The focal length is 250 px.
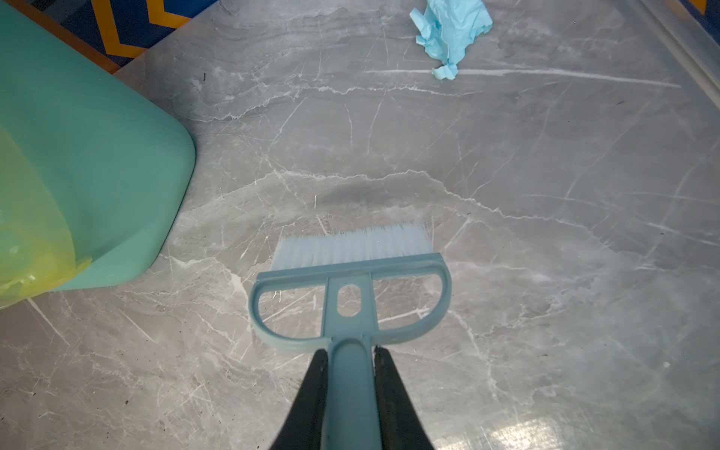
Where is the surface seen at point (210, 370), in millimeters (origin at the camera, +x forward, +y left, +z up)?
(234, 130, -133)

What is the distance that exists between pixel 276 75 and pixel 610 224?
0.315 m

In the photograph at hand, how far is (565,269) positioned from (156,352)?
36.4cm

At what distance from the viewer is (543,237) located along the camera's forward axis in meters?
0.181

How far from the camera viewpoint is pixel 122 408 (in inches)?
9.97

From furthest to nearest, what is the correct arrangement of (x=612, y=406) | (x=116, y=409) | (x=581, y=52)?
(x=116, y=409)
(x=581, y=52)
(x=612, y=406)

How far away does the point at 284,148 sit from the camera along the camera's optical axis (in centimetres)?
25.6

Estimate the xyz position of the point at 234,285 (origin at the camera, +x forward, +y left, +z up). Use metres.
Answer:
(0.243, 0.112, -0.062)

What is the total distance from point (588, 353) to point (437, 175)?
148mm

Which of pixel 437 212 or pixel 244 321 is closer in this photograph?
pixel 437 212

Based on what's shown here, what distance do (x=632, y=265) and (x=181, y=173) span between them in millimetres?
383

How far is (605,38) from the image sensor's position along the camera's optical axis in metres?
0.194

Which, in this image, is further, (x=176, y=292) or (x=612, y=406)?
(x=176, y=292)

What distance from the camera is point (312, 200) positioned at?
237mm

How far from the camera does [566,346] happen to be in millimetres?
166

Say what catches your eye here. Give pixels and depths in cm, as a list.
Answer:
- brush (351, 273): 12.6 cm
- table (546, 233): 18.1 cm

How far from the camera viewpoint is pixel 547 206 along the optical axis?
184 millimetres

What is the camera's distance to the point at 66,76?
0.175m
